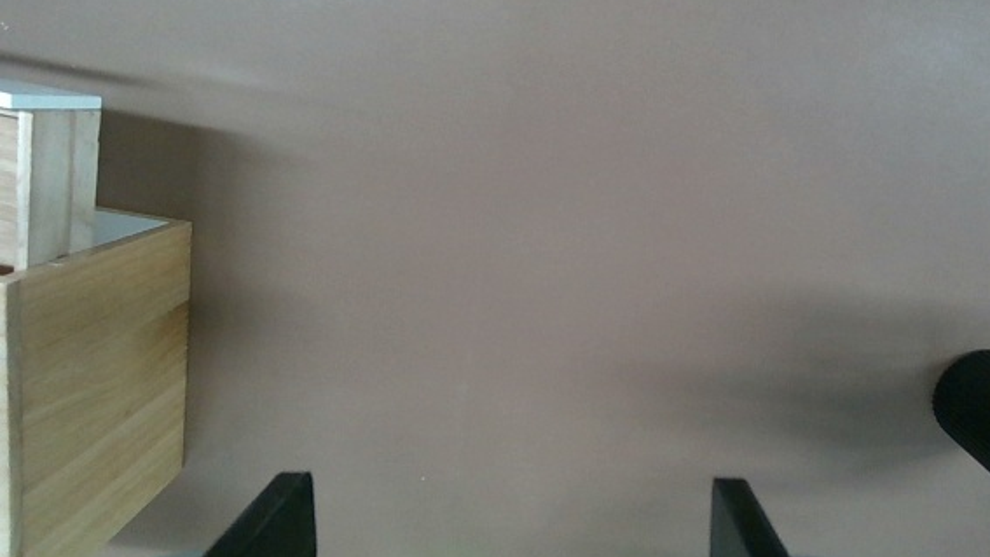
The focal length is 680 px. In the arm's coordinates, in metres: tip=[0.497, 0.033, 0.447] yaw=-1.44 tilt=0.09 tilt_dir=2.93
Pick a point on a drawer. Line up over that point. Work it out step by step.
Drawer: pixel (44, 173)
Spot straight below the gripper: (560, 214)
Error right in the image ≈ -0.334 m
Error up in the image ≈ 0.055 m
Image right, in the arm's axes = (cos(yaw), sin(yaw)) = (cos(-1.44), sin(-1.44)) = (0.130, -0.991)
Image up, in the arm's axes = (-sin(yaw), cos(yaw)) = (0.991, 0.130)
Move = error right * image right + error up * image up = -0.334 * (0.130, -0.991) + 0.055 * (0.991, 0.130) = (0.011, 0.338) m
Goal = tip + move = (0.497, 0.033) + (0.011, 0.338) = (0.508, 0.371) m
Distance to move = sqrt(0.011^2 + 0.338^2) = 0.338 m
Lined up to begin with (within 0.02 m)? 0.338 >= 0.02, so no
